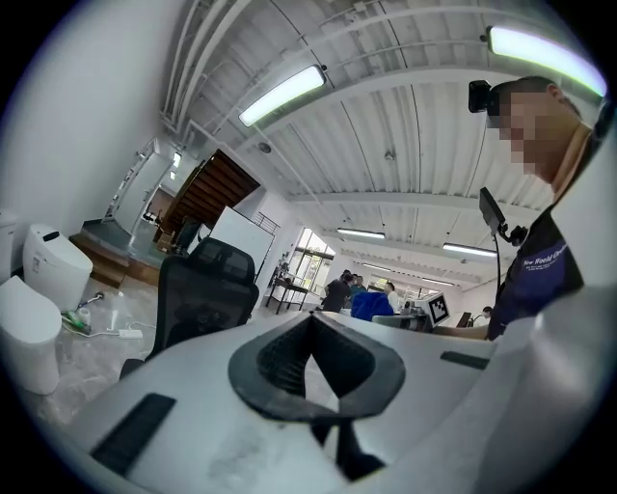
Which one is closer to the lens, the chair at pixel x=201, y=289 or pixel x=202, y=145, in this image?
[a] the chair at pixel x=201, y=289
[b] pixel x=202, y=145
a
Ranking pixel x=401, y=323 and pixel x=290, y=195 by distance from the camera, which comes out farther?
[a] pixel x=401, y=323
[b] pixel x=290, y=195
b
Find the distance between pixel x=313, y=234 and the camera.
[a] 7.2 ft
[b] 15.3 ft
b
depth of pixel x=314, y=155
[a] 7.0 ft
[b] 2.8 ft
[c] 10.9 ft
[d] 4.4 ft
a
